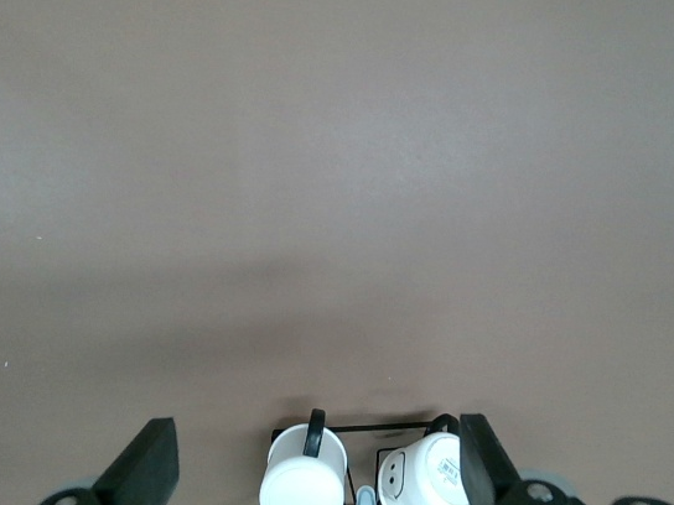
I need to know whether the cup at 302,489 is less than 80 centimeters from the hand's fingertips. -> Yes.
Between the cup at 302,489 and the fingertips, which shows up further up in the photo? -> The fingertips.
